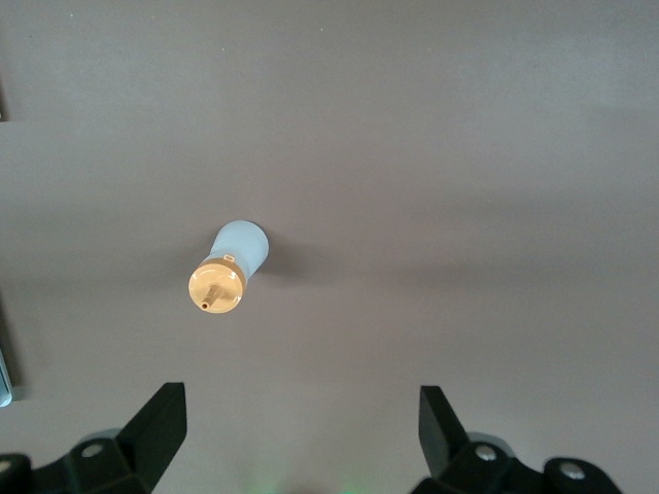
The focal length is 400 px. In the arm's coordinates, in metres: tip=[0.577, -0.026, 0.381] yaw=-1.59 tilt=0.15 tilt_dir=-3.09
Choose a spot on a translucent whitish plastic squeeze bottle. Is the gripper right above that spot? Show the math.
Translucent whitish plastic squeeze bottle: at (218, 282)
Spot straight below the gripper: (317, 217)
Error right in the picture ≈ -0.095 m
Error up in the picture ≈ -0.033 m
Picture right, in the arm's axes = (cos(yaw), sin(yaw)) = (cos(-1.59), sin(-1.59)) = (-0.019, -1.000)
Picture up, in the arm's axes = (-sin(yaw), cos(yaw)) = (1.000, -0.019)
Move = error right × picture right + error up × picture up = -0.095 × (-0.019, -1.000) + (-0.033) × (1.000, -0.019) = (-0.031, 0.096) m
Target = tip + move = (0.577, -0.026) + (-0.031, 0.096) = (0.546, 0.070) m
Length of the move = √((-0.031)² + 0.096²) = 0.101 m
Lined up (within 0.02 m)? 0.101 ≥ 0.02, so no
